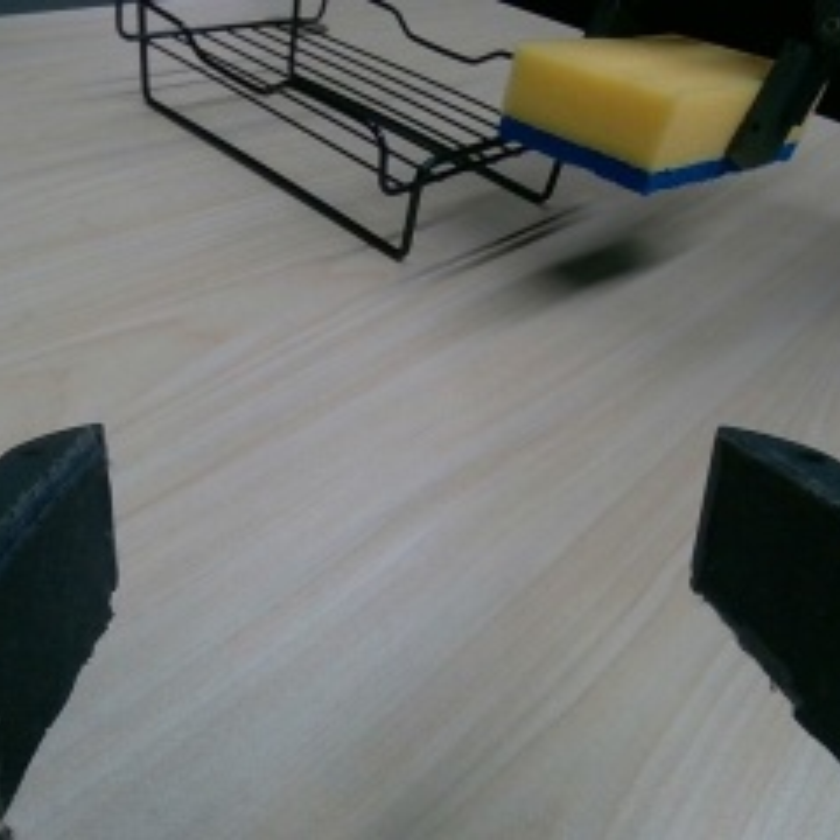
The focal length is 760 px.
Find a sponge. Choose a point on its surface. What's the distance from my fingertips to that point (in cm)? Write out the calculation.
Where the fingertips would meet: pixel (404, 470), depth ≈ 11.4 cm
Sponge: pixel (631, 106), depth ≈ 24.4 cm
Forward = object depth - fingertip depth = 24.4 - 11.4 = 13.0 cm
Right of the fingertips ≈ 8.5 cm
Down from the fingertips ≈ -10.9 cm
Distance = √(forward² + right² + down²) = √(13.0² + 8.5² + (-10.9)²) = 19.0 cm
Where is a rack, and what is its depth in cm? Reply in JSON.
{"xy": [404, 127], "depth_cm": 40.8}
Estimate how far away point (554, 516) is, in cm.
22.6
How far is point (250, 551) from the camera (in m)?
0.203
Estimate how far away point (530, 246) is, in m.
0.348
